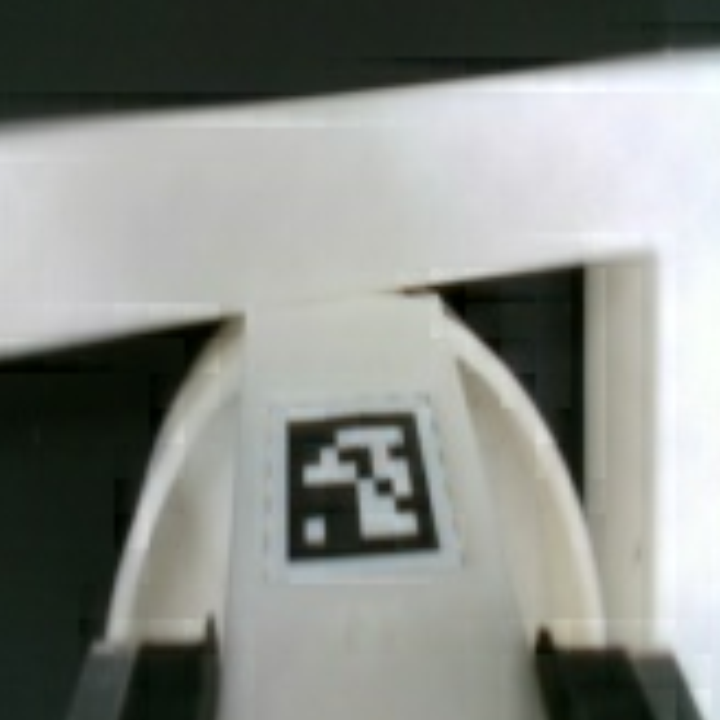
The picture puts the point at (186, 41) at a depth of 5.7 in.
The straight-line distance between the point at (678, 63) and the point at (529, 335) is 1.9 in.
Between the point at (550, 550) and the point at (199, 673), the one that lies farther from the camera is the point at (550, 550).
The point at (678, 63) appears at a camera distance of 5.2 in.
